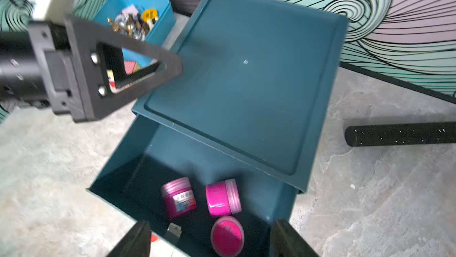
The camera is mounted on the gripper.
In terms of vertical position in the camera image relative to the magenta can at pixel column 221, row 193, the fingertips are further down.
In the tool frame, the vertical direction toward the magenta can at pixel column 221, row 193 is down.
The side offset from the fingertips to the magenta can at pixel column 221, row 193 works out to 14mm to the right.
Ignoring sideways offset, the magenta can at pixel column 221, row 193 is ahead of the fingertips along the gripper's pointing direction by 94mm.
